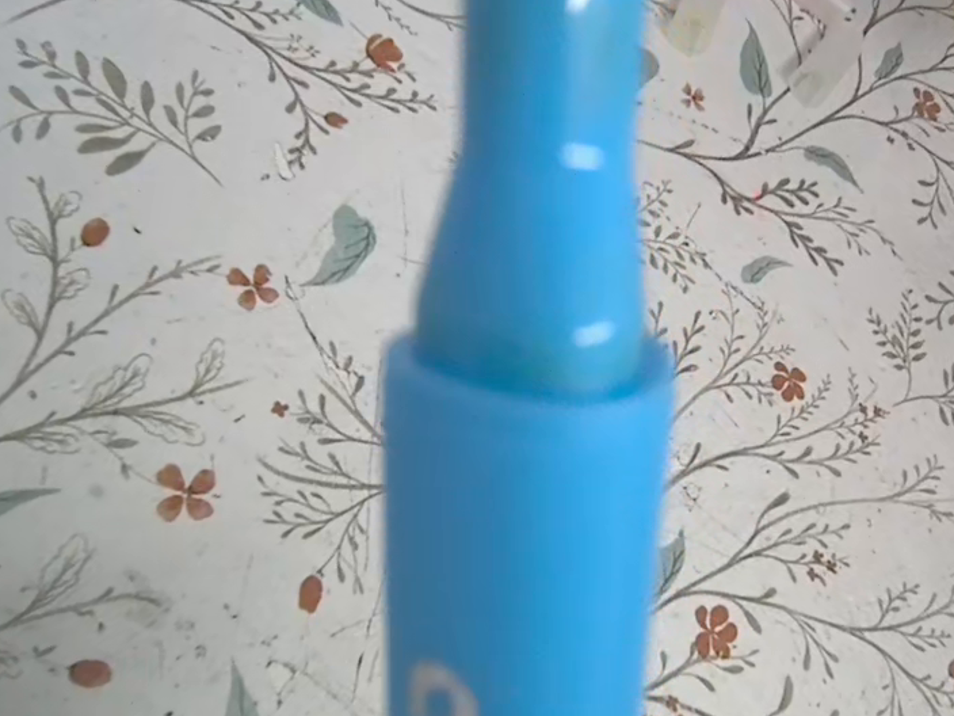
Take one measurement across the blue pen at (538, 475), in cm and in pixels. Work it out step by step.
Real size ~ 1.4 cm
Endpoints: (385, 475), (666, 475)
Apparent size = 666 - 385 = 281 px
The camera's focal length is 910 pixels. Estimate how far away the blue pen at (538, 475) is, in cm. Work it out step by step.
Depth = focal length * real size / apparent size = 910 * 1.4 / 281 = 4.5 cm
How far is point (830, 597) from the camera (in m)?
0.28
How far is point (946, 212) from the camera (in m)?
0.36
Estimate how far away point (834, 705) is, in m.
0.27
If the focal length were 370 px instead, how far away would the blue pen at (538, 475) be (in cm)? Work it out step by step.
Depth = focal length * real size / apparent size = 370 * 1.4 / 281 = 1.8 cm
